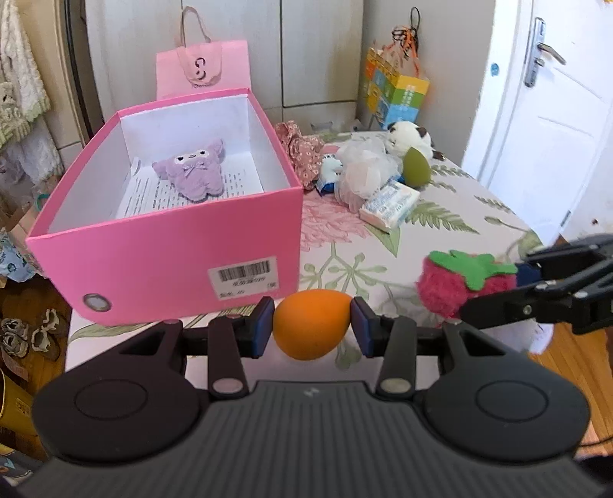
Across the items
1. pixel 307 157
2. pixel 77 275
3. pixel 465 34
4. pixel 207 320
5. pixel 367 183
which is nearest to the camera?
pixel 77 275

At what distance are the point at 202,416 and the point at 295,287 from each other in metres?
0.184

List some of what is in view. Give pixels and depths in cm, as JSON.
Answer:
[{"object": "pink box", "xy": [172, 245], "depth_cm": 16.5}, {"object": "purple plush", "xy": [192, 174], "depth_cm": 32.4}]

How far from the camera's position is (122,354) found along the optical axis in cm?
6.3

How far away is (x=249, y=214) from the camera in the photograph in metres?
0.168

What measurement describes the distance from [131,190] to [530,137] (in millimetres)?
1028

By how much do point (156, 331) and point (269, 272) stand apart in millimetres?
127

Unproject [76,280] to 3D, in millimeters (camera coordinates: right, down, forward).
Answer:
(-171, 32, 156)

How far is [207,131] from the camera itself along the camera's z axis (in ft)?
1.260

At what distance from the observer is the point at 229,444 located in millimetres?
41

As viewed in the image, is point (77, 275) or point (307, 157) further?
point (307, 157)

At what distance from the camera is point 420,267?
271mm

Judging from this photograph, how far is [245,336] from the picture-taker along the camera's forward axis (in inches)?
4.03

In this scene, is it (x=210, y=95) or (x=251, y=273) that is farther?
(x=210, y=95)

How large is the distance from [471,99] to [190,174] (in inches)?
26.77

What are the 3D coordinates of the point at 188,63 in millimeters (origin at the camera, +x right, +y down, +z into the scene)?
(-389, -556, 738)

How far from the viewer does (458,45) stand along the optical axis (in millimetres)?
556

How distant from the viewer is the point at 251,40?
0.832 m
